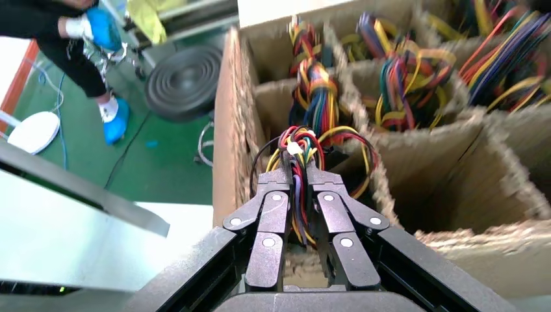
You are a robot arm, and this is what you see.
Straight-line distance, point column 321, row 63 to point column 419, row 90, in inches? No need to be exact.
4in
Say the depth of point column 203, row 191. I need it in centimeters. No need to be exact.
142cm
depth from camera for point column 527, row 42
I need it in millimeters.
213mm
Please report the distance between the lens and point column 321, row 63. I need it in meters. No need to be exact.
0.29m
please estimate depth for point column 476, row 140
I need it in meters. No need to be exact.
0.23m
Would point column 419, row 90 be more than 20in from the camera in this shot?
Nope
